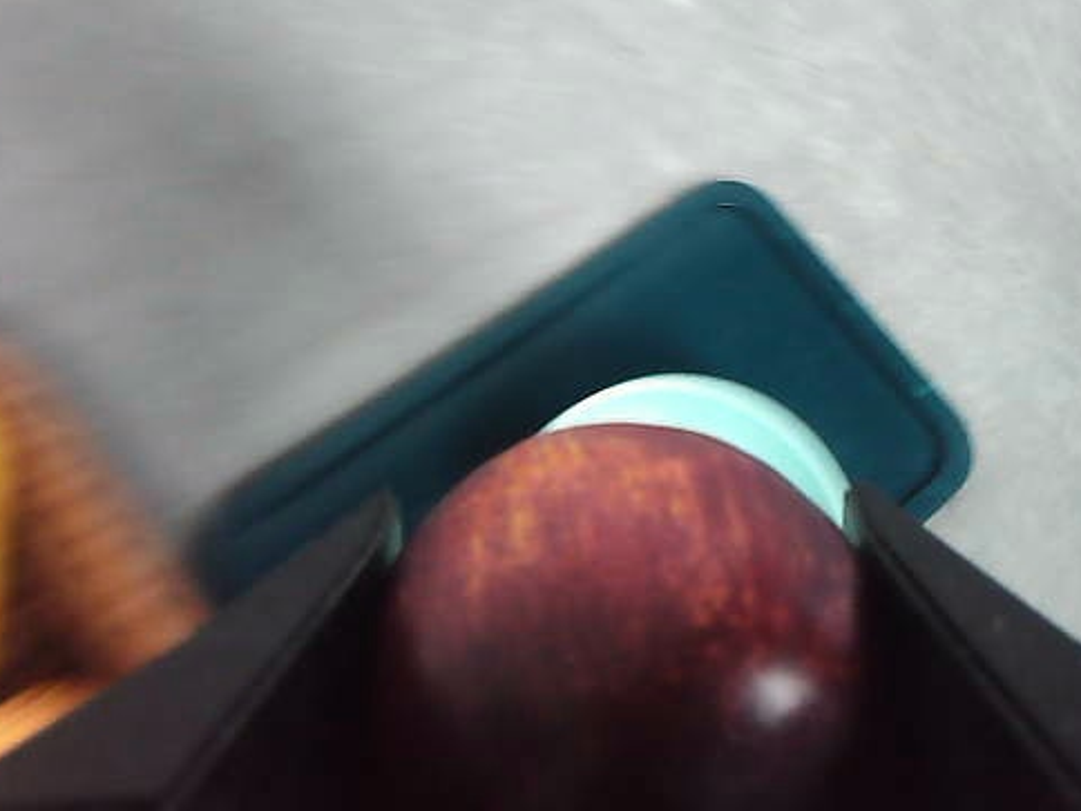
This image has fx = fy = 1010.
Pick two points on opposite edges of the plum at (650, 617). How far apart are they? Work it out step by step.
True size ≈ 4.5 cm
Opposite edges: (387, 617), (861, 617)
Size in pixels = 861 − 387 = 474 px
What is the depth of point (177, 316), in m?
0.39
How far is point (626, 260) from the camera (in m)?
0.42
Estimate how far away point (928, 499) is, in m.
0.40
